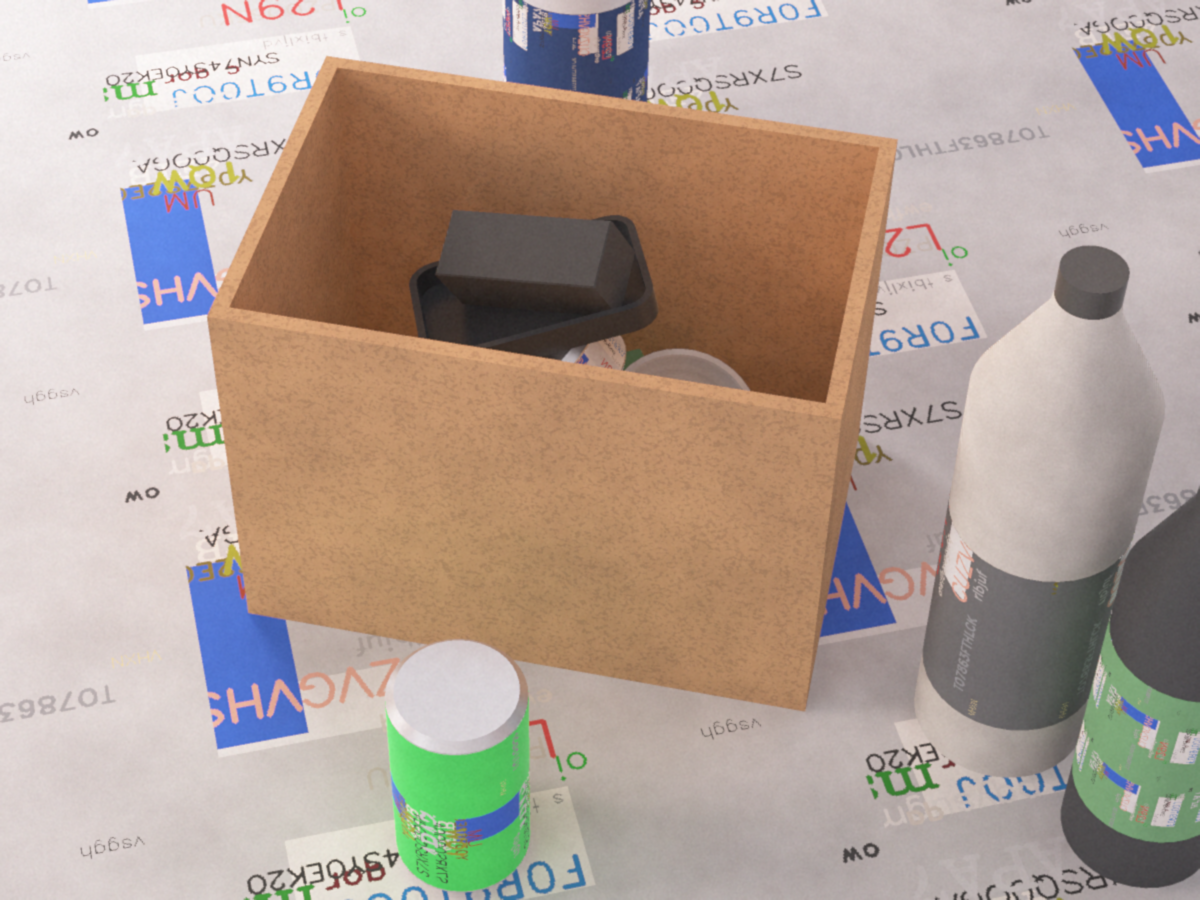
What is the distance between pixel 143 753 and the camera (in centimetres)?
127.3

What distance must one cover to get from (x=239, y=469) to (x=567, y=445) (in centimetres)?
17.7

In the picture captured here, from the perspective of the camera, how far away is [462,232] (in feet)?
4.161

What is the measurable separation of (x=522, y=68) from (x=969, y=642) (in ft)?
1.567

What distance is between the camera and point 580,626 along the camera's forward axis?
4.214 ft

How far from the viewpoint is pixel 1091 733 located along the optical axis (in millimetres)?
1184

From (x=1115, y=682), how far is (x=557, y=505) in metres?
0.278

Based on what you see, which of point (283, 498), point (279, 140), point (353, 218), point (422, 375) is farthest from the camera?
point (279, 140)

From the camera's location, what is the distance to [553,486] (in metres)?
1.210

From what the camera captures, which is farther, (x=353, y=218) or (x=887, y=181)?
(x=353, y=218)

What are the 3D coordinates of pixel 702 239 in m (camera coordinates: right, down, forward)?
(0.055, -0.112, 1.335)

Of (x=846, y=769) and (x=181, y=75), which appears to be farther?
(x=181, y=75)

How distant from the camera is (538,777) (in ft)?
4.155

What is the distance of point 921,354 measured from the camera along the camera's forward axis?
1.475m

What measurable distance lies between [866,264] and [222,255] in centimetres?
48.0

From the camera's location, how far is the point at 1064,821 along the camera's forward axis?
4.083ft

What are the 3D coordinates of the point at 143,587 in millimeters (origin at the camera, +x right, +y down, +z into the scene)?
(-245, 74, 1347)

